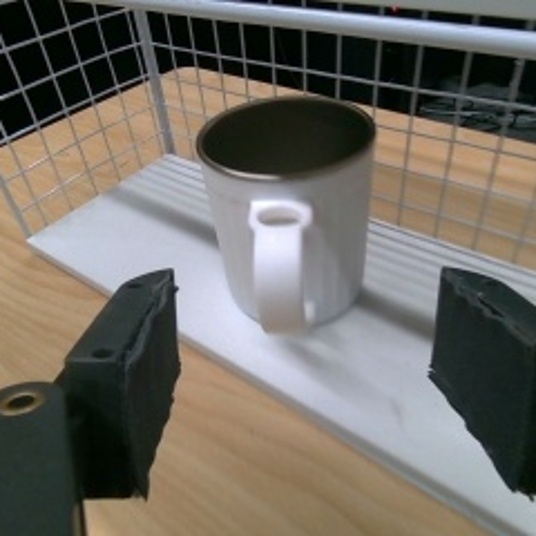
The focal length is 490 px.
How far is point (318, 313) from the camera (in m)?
0.266
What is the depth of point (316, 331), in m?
0.273
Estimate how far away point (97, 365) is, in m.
0.068
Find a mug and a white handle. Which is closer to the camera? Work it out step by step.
Mug: at (286, 146), depth ~ 28.1 cm
White handle: at (280, 217), depth ~ 21.0 cm
Comparison: 21.0 < 28.1
Answer: white handle
